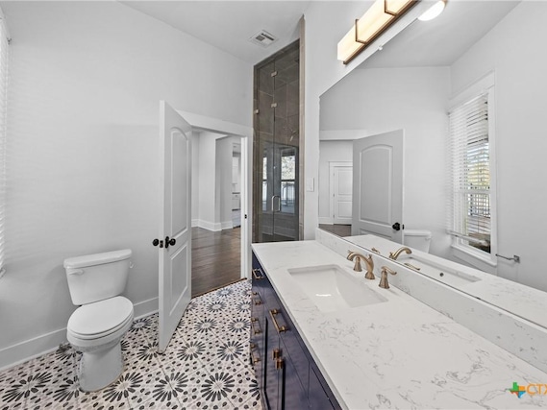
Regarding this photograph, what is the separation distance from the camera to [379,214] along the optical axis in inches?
45.2

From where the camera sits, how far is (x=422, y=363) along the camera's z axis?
547 millimetres

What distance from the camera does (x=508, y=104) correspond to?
573mm

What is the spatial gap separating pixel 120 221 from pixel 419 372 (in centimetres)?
236

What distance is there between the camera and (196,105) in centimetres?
254

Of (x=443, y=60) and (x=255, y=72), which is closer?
(x=443, y=60)

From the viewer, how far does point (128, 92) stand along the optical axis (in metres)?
2.14

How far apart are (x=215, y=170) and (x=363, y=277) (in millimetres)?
5380

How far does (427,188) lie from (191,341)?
2037mm

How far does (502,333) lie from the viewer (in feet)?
1.92

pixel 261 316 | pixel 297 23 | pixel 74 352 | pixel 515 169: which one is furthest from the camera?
pixel 297 23

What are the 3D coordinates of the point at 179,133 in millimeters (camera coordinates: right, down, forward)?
(-827, -631, 2064)

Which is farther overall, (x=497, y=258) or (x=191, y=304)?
(x=191, y=304)

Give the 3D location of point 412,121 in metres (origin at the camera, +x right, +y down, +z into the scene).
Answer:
(0.55, -0.33, 0.87)

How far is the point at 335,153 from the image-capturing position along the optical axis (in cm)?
146

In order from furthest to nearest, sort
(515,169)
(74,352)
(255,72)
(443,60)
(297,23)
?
(255,72) → (297,23) → (74,352) → (443,60) → (515,169)

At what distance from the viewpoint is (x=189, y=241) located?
253cm

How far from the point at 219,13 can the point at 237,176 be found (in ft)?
18.4

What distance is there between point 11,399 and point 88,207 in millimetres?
1259

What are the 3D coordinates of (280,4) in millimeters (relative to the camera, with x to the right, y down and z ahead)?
(67, -1764, 2000)

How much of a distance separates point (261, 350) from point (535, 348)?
42.7 inches

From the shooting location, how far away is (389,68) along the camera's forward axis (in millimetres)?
1037
